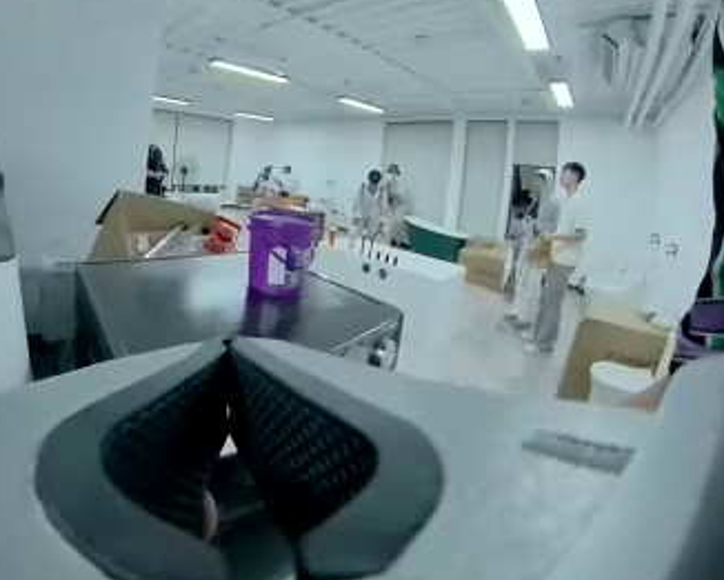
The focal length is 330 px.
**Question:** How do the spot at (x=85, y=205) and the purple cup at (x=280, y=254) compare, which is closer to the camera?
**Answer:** The purple cup at (x=280, y=254) is closest.

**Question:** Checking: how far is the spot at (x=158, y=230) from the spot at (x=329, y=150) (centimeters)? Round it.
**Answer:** About 461 cm apart.

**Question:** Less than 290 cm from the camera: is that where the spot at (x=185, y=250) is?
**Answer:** yes

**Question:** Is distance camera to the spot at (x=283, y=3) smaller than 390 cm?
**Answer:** yes

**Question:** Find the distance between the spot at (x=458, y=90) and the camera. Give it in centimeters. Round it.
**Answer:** About 472 cm.

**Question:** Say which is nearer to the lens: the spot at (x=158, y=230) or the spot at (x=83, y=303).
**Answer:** That would be the spot at (x=83, y=303).

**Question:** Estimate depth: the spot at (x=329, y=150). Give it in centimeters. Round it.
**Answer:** Close to 537 cm.

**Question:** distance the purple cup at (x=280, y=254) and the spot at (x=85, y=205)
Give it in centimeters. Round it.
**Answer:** Close to 135 cm.

